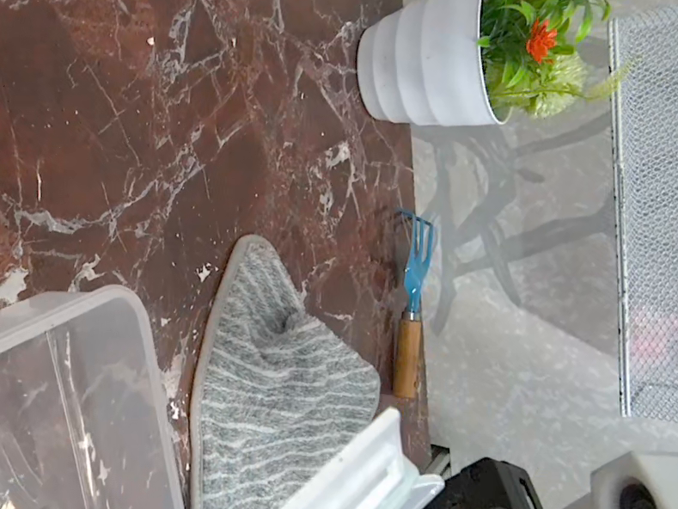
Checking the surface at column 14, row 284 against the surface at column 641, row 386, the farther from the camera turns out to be the surface at column 641, row 386.
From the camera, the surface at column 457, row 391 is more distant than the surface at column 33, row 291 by 58 cm.
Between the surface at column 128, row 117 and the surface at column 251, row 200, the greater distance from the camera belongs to the surface at column 251, row 200.
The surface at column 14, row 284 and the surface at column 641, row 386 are 66 cm apart.
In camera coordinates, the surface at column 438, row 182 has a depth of 81 cm.
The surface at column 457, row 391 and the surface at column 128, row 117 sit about 63 cm from each other.
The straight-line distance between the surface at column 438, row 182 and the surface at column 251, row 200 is 40 cm.
